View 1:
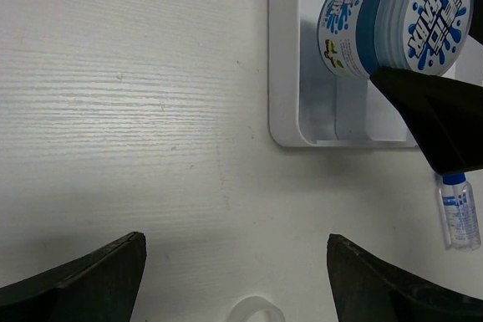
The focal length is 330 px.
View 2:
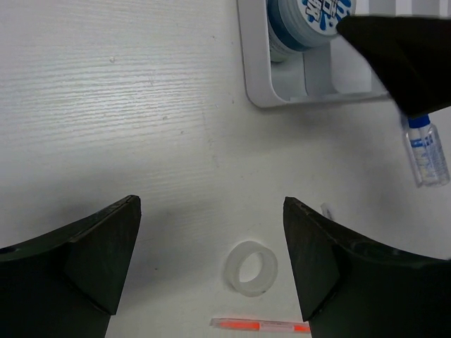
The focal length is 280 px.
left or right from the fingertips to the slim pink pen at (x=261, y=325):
right
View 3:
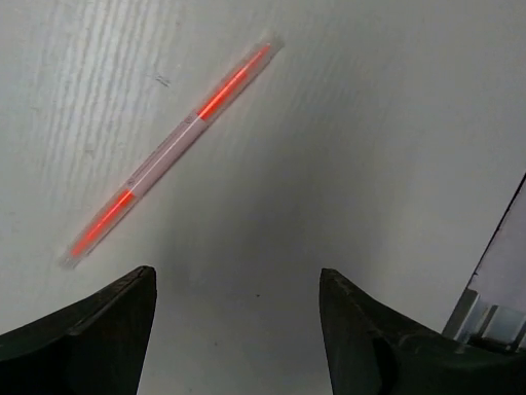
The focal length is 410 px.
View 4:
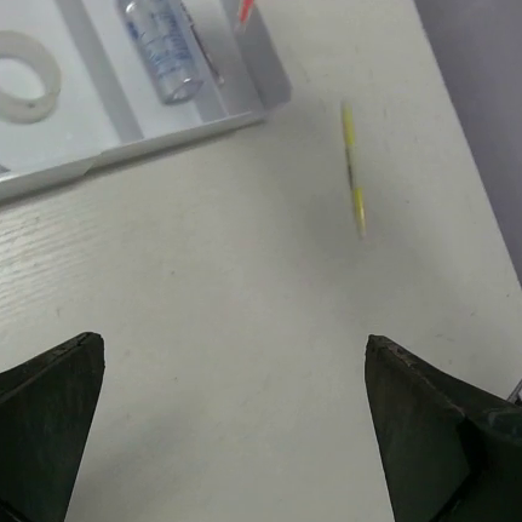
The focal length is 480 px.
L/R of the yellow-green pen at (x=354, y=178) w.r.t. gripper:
right
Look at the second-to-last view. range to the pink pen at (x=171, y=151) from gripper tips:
8.0 centimetres
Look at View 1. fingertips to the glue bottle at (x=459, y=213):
35.1 centimetres
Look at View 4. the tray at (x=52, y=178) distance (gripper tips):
21.9 centimetres
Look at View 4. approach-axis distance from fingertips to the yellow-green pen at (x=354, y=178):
33.5 centimetres
